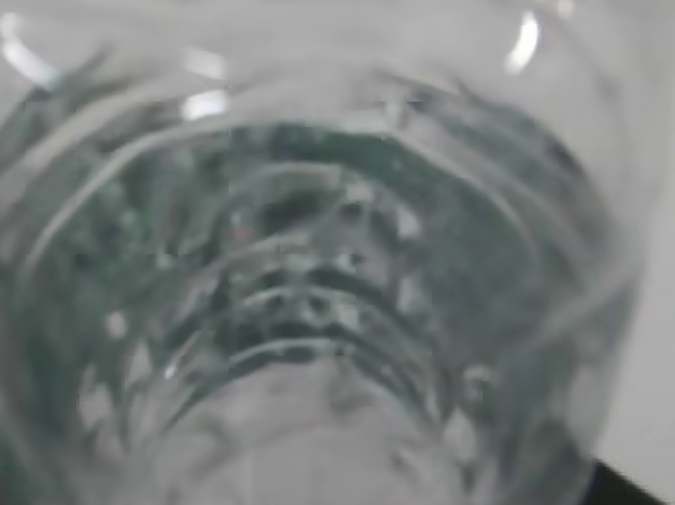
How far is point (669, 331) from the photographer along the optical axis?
0.292 m

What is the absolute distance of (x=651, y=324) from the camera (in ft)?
0.965

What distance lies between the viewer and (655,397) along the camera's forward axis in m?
0.269

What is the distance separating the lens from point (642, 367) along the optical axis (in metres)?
0.278

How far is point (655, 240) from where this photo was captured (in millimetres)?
329
